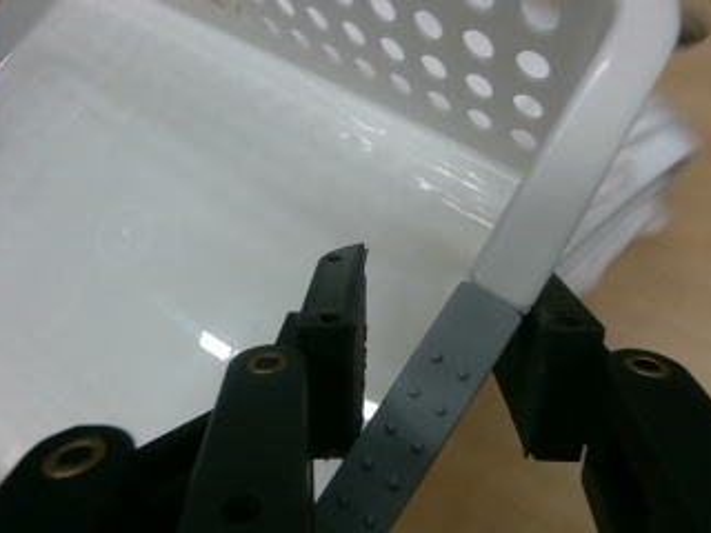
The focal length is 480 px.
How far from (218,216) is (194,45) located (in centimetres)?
9.9

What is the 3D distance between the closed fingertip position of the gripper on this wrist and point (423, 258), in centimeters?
6.5

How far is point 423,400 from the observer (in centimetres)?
7.1

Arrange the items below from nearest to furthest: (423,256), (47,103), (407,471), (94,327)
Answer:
(407,471)
(423,256)
(94,327)
(47,103)

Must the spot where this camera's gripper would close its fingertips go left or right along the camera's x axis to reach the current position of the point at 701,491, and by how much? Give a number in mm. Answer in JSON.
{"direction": "right", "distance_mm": 21}

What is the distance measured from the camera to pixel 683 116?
275mm

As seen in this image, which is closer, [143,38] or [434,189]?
[434,189]

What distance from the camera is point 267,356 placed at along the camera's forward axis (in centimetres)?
7.3

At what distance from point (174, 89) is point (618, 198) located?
0.206 m

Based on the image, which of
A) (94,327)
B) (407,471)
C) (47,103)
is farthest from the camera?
(47,103)

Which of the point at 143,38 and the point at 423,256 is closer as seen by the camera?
the point at 423,256

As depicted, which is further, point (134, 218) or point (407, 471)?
point (134, 218)

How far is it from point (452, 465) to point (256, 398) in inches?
6.21

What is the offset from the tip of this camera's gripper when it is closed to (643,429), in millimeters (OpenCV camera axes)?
(20, 13, -55)

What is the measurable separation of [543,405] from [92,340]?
7.37 inches

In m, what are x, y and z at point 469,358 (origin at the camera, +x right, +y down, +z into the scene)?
(0.018, 0.014, 0.074)

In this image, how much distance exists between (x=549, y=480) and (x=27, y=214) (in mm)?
255

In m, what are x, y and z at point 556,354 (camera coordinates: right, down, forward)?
(0.031, 0.014, 0.073)

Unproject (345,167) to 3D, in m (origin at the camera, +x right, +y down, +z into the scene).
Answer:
(-0.004, -0.041, 0.201)

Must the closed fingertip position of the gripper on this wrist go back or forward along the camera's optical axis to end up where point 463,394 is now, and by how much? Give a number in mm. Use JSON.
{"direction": "back", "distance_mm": 40}

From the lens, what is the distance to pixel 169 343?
194 millimetres

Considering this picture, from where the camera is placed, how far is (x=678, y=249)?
9.19 inches

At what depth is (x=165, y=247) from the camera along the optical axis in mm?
211

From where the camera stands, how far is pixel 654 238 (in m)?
0.239

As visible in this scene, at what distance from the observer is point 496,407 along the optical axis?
0.684 feet

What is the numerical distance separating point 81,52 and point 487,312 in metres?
0.259

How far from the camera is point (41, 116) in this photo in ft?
0.787
